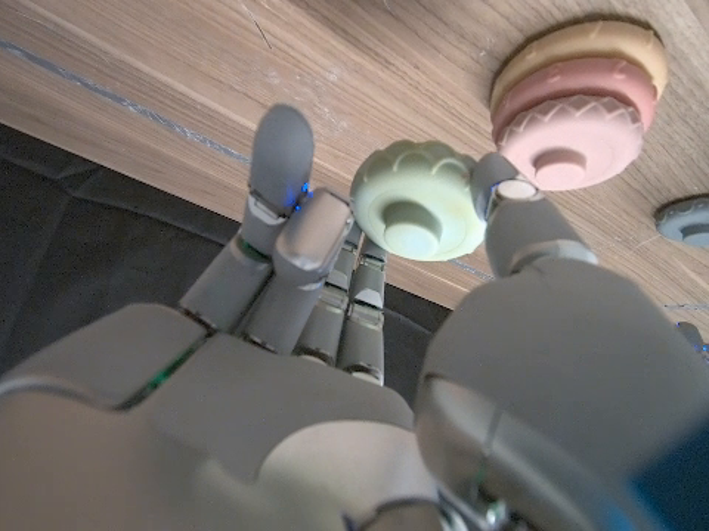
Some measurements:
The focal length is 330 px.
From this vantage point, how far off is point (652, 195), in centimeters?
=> 30.2 centimeters.
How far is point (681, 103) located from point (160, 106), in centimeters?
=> 44.1 centimeters.
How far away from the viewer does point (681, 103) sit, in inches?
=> 8.6 inches.
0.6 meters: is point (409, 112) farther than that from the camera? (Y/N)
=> N.
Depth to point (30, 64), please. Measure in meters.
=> 0.340 meters.
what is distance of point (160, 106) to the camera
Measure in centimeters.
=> 35.4 centimeters.
